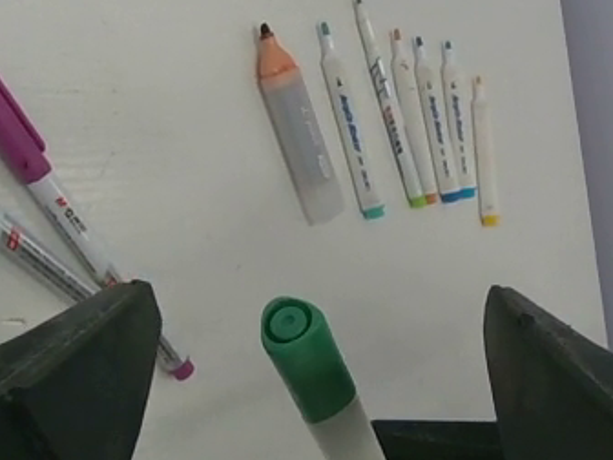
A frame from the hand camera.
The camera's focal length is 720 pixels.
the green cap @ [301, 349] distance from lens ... 13.4 centimeters
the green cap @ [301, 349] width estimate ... 1.2 centimeters
